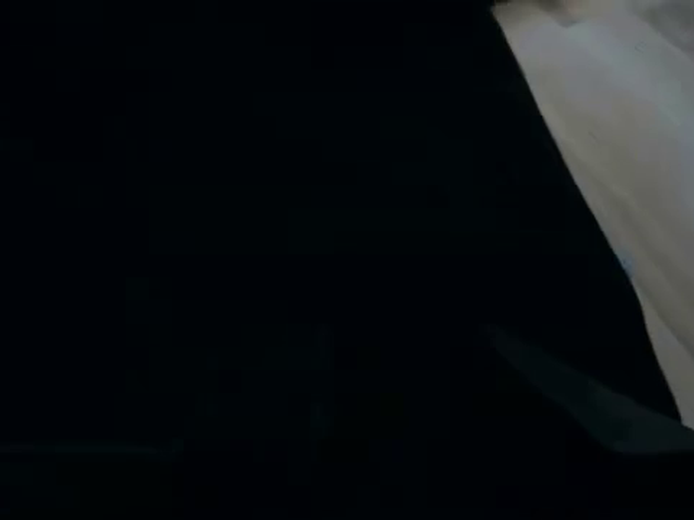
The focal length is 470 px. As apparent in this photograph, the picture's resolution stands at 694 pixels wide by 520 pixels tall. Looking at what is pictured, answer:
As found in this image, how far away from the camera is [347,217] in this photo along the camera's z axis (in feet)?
0.560

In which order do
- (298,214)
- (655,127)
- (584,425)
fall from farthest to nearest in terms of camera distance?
1. (655,127)
2. (298,214)
3. (584,425)

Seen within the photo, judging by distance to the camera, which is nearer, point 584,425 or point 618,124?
point 584,425

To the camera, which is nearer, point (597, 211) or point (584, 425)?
point (584, 425)

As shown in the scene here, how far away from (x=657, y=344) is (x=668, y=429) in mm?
121

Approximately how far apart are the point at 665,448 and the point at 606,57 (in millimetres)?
272

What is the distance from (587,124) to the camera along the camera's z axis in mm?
233

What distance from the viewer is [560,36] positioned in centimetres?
28.3

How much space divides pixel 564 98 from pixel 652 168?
0.064m

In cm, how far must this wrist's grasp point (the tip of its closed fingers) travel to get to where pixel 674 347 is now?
11.2

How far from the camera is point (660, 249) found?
0.183 m

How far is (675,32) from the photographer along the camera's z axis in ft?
0.867

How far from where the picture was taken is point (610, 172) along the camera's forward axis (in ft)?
0.694

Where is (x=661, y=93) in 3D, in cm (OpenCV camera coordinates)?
(16.1, -8.5, 23.6)

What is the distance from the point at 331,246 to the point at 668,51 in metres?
0.232

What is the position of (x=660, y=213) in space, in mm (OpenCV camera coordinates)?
(131, -20, 193)

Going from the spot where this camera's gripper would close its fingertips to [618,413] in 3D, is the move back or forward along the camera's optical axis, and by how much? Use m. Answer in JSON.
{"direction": "back", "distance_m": 0.044}

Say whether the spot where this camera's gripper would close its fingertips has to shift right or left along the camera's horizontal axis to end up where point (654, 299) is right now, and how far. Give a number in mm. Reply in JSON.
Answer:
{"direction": "right", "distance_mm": 100}

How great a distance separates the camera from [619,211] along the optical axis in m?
0.198

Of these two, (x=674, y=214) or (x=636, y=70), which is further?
(x=636, y=70)

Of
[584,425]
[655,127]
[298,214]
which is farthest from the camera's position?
[655,127]

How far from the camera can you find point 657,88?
0.239 metres

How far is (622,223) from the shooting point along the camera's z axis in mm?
194

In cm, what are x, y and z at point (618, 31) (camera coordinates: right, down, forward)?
(16.1, -13.6, 27.6)

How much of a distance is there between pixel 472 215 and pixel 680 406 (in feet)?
0.300

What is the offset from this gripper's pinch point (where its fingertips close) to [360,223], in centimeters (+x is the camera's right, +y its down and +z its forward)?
(-0.9, -3.3, 6.1)
